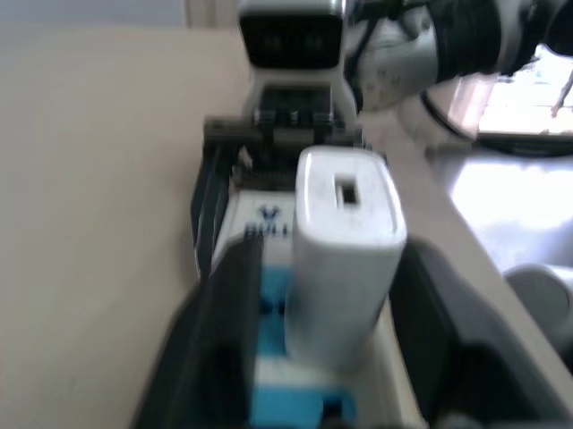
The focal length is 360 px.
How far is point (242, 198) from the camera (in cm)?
15.3
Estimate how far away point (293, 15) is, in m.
0.140
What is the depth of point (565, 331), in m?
0.268
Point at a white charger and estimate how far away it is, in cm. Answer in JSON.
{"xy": [349, 240], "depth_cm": 7.6}
